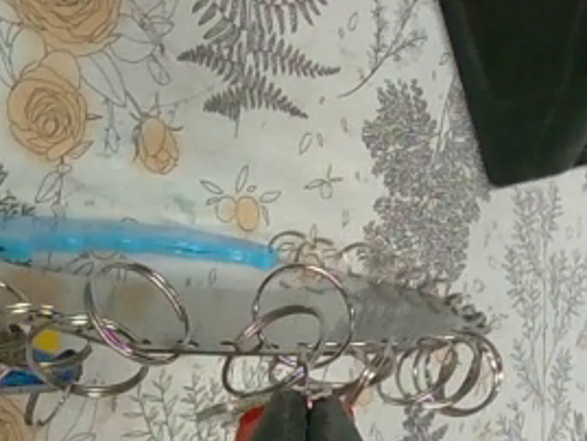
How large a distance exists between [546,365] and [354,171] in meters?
0.169

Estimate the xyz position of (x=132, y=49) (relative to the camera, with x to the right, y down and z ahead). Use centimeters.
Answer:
(-5.3, -5.6, 29.0)

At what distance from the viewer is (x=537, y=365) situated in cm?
43.8

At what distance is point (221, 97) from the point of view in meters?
0.314

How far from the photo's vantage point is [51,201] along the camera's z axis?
0.879 ft

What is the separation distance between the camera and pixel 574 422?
45.8cm

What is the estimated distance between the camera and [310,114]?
343 millimetres

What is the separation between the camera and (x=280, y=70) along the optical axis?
1.094 ft

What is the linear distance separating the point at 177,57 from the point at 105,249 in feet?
0.244

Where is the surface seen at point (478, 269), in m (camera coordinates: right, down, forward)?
(0.089, 0.024, 0.408)

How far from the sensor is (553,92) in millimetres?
116

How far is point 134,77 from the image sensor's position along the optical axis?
290 mm

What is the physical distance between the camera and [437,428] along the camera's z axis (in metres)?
0.382

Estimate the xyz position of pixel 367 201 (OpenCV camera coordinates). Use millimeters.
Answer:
(31, -7, 361)

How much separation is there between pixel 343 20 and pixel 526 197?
145 mm
